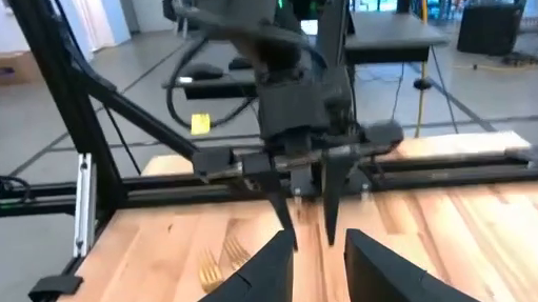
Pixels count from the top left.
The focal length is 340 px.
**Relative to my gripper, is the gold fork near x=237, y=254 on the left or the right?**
Left.

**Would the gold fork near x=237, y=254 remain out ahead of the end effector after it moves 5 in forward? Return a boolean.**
True

